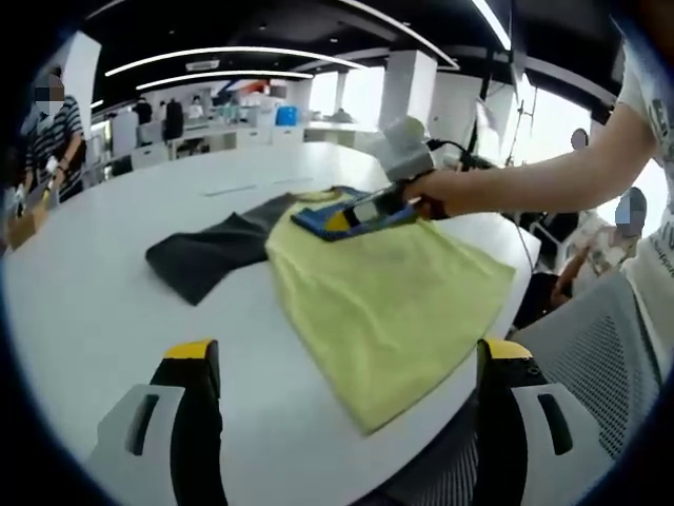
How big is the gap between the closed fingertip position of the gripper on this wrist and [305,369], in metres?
0.077

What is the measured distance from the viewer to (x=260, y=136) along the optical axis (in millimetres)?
2060

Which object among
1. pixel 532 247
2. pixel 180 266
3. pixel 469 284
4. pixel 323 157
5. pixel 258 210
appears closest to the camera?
pixel 180 266

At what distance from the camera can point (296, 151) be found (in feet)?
3.006

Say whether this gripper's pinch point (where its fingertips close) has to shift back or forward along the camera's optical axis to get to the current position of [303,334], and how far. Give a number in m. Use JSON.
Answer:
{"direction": "forward", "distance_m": 0.075}

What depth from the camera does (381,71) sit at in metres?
4.015

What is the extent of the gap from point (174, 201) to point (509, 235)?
0.838 meters

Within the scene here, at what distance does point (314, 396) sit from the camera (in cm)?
15.0

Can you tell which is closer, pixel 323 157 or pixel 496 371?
pixel 496 371

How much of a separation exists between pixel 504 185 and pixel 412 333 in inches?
8.08

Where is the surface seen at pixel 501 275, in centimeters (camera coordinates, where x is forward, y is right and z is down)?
(31.8, 26.8, 4.6)

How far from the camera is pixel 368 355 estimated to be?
18.7 cm

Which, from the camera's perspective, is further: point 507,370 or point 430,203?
point 430,203

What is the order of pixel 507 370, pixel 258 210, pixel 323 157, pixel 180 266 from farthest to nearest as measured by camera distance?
pixel 323 157 → pixel 258 210 → pixel 180 266 → pixel 507 370

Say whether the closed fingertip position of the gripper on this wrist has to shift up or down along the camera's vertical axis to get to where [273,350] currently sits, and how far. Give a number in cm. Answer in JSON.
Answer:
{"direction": "down", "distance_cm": 4.1}

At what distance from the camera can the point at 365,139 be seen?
2.972m

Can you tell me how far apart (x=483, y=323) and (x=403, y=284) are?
11.9 centimetres

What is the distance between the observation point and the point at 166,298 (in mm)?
196

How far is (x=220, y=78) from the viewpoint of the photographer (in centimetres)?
377.1

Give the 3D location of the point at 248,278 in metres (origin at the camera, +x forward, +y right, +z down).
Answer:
(0.251, -0.119, 0.036)

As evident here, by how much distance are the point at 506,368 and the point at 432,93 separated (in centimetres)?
503.8

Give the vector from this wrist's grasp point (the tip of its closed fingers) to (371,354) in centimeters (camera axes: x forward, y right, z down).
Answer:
(6.5, 2.5, 4.7)

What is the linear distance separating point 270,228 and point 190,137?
7.404 feet

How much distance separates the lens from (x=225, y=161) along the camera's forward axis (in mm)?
708

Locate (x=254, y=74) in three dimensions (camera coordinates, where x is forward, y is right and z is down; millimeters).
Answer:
(4275, -2490, -4696)

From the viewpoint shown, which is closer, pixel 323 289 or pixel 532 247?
pixel 323 289

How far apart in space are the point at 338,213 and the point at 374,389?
229mm
